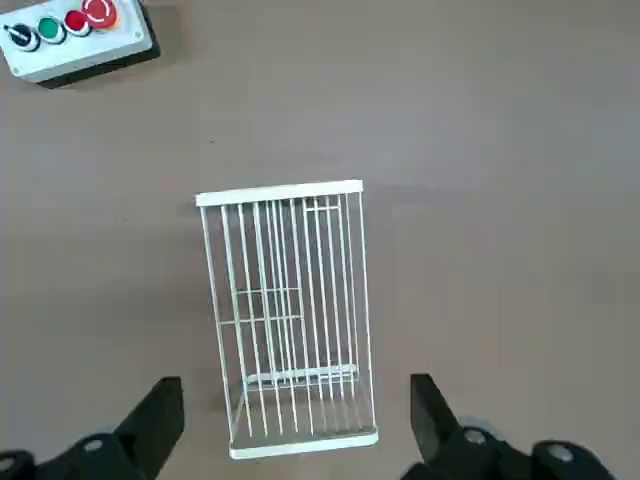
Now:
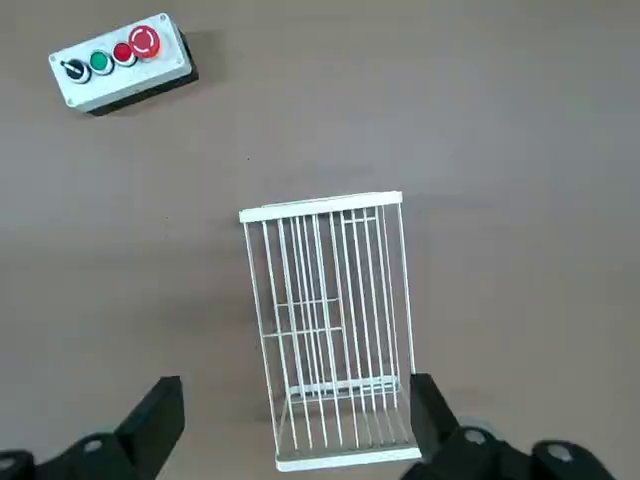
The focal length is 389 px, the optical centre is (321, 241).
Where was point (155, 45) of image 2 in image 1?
[111, 15]
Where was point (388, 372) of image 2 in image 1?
[346, 361]
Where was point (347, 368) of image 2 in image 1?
[305, 357]
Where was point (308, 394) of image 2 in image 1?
[265, 382]
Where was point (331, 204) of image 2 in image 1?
[292, 190]
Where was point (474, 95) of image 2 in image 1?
[438, 90]
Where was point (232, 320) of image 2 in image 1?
[189, 307]
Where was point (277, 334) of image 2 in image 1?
[234, 322]
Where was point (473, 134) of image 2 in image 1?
[436, 128]
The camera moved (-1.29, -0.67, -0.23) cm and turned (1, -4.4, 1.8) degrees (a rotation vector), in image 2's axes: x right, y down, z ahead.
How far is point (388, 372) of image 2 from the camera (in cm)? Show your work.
In image 1: (346, 361)
Lens distortion: small
With the camera's turn undone = (346, 361) rotated by (-1, 4.4, -1.8) degrees = (380, 368)
Disparity in x = 380 - 388 = -8 px, too small to triangulate
Estimated depth ≈ 62.1 cm
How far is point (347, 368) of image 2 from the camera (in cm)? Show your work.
In image 1: (305, 357)
Lens distortion: small
With the camera's turn undone = (305, 357) rotated by (-1, 4.4, -1.8) degrees = (339, 364)
Disparity in x = 339 - 347 = -8 px, too small to triangulate
Estimated depth ≈ 61.2 cm
